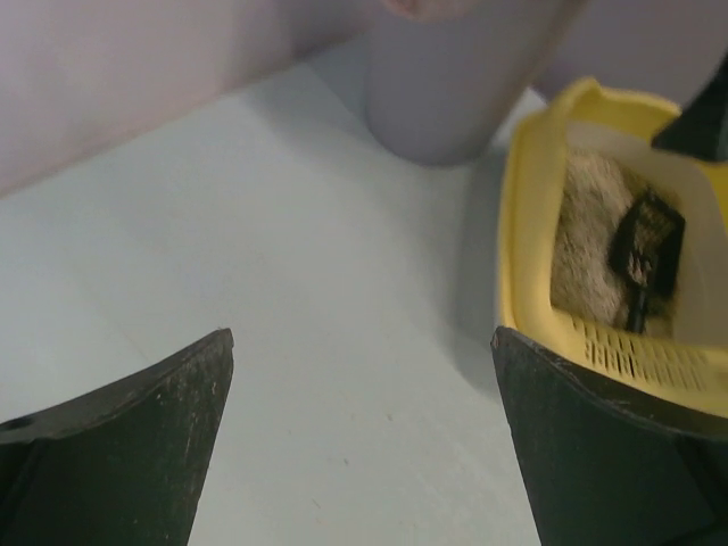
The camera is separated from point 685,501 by 6.1 centimeters.
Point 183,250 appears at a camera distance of 49.2 centimeters.
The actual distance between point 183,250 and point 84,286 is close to 10.4 centimeters.
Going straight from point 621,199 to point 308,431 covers 49.5 centimeters.
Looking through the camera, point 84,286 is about 45.9 centimeters away.
